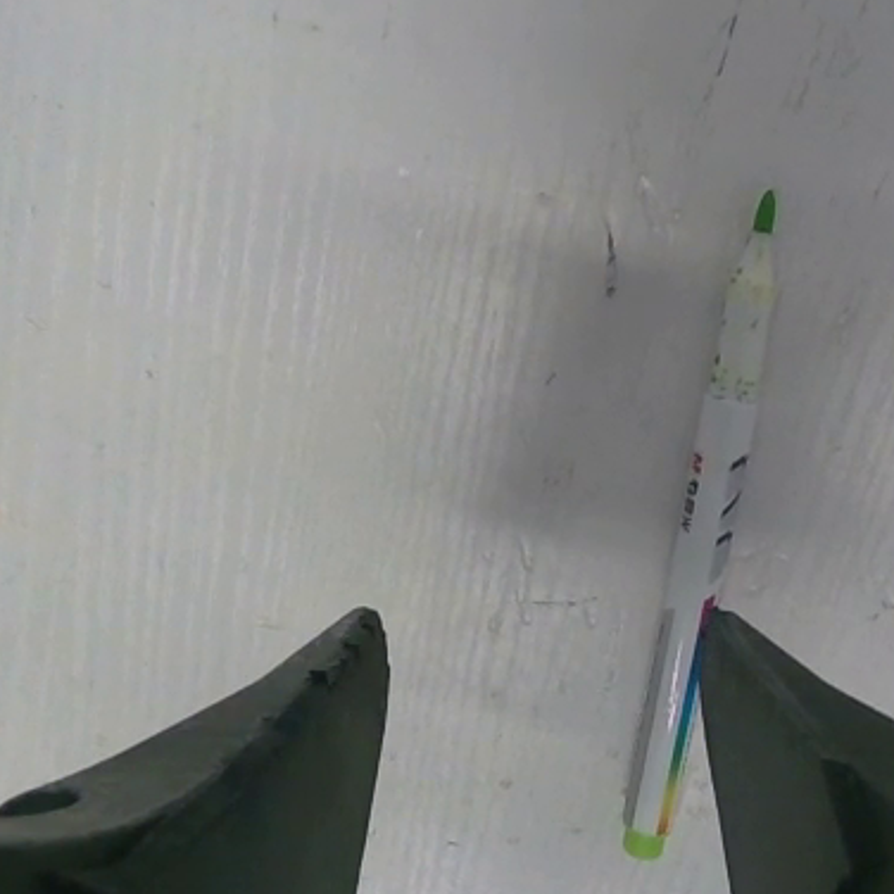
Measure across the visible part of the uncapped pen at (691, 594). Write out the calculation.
Real size ≈ 13.9 cm
Edges: (637, 855), (774, 198)
Size in the image = √((774 − 637)² + (855 − 198)²) = 671 px
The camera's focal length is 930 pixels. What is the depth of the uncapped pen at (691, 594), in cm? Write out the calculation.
Depth = focal length × real size ÷ size in the image = 930 × 13.9 ÷ 671 = 19.3 cm
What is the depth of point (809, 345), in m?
0.169
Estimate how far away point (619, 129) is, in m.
0.163
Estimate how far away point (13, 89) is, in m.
0.178
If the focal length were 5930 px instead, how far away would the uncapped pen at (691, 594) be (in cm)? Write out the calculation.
Depth = focal length × real size ÷ size in the image = 5930 × 13.9 ÷ 671 = 122.8 cm
